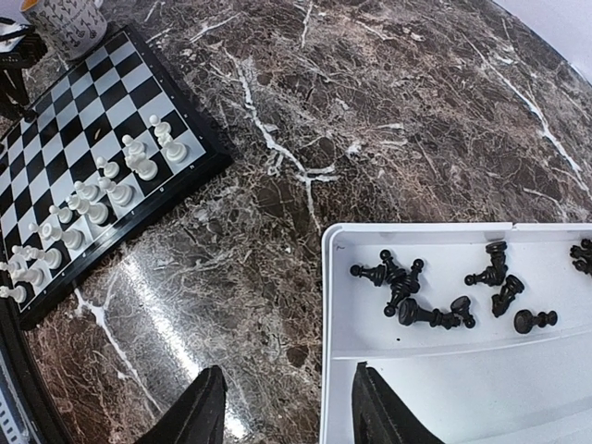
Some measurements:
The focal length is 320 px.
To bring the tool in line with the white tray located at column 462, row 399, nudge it right.
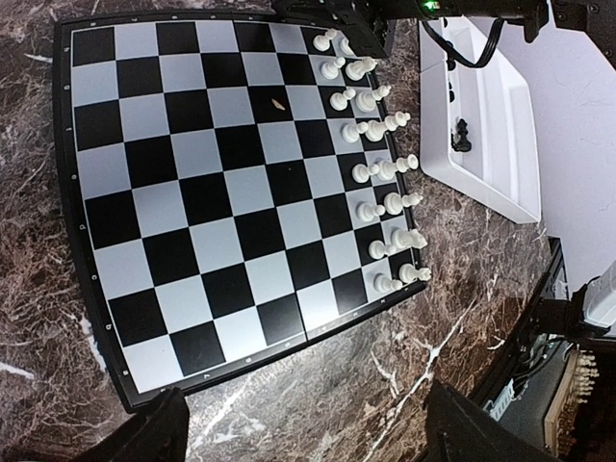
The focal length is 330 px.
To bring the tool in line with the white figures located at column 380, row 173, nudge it right.
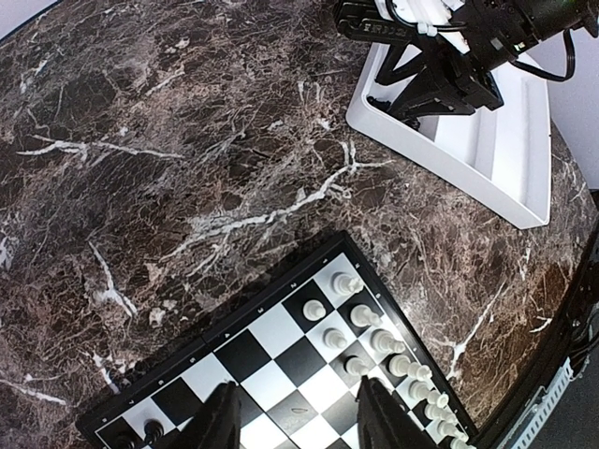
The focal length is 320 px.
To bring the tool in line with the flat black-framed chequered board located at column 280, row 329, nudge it left.
